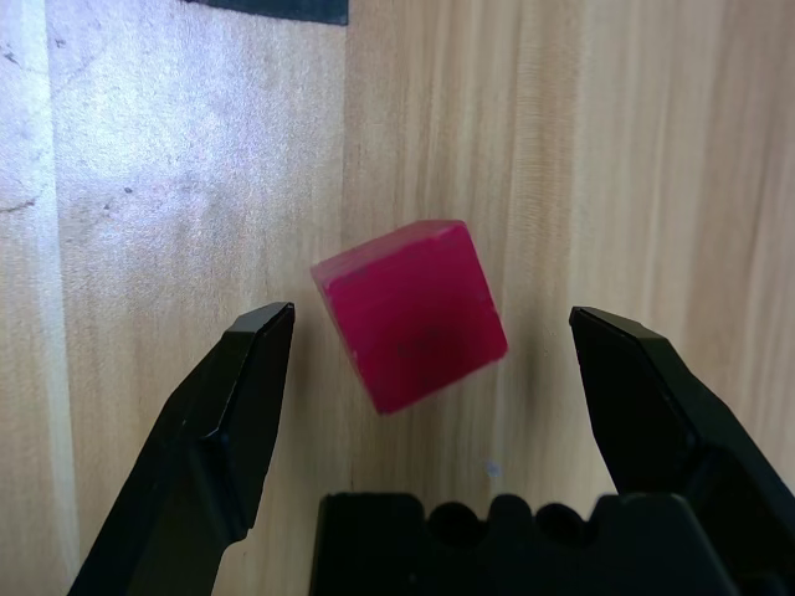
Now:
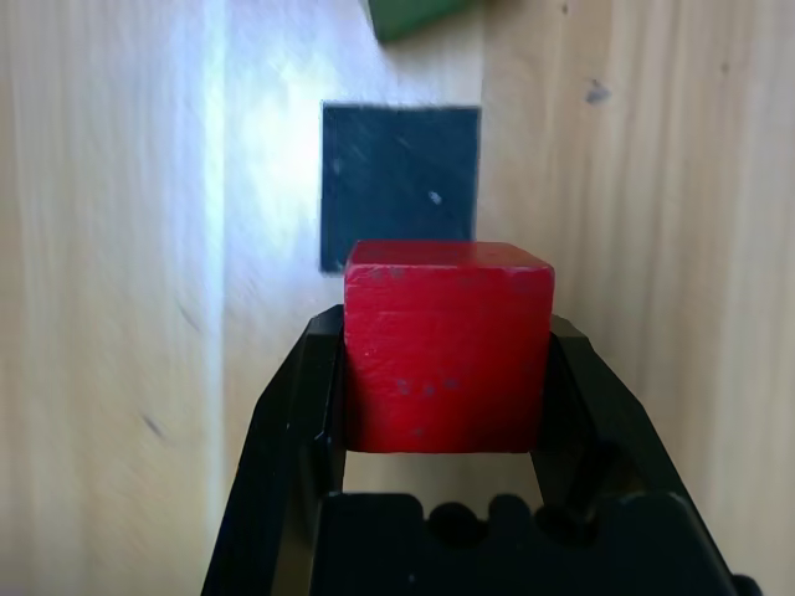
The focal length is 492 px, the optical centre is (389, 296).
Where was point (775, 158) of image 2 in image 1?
out of view
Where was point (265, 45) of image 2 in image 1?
out of view
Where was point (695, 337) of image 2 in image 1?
[565, 94]
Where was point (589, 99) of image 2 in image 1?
out of view
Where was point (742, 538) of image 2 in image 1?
[607, 284]
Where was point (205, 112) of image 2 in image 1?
out of view
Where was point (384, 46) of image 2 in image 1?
out of view
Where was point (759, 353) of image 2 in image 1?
[616, 112]
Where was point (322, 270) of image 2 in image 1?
[191, 5]
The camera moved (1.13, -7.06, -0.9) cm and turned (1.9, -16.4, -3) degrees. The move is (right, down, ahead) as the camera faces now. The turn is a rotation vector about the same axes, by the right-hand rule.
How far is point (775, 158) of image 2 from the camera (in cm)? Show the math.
In image 1: out of view, so can't triangulate
Depth by eye ~ 14.4 cm
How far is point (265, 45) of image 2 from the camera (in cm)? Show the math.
In image 1: out of view, so can't triangulate
Depth by eye ~ 15.5 cm
